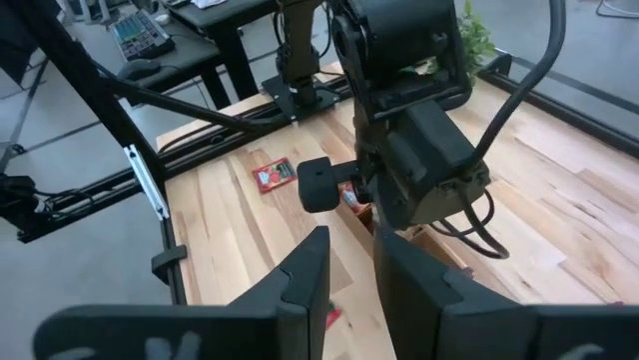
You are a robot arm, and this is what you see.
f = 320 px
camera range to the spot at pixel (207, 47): 970 mm.
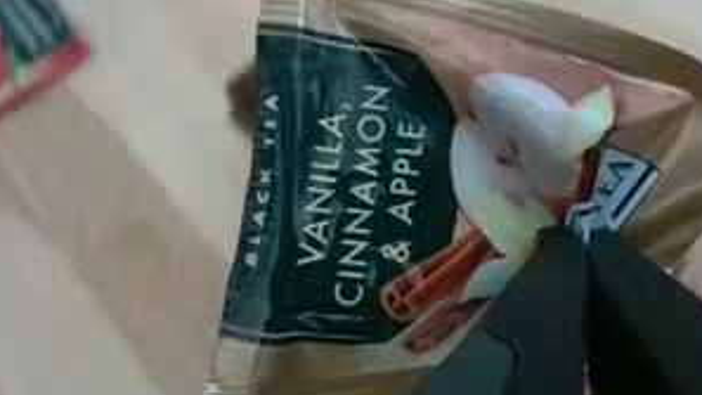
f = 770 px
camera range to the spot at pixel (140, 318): 324 mm.
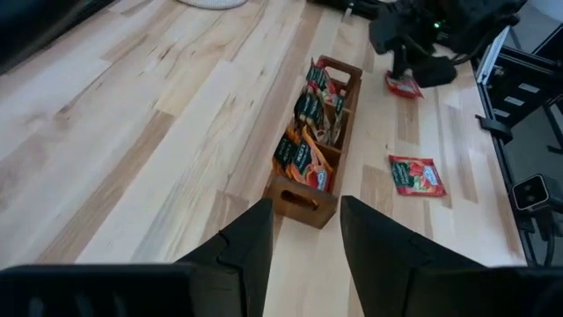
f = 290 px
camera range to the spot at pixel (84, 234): 276 mm.
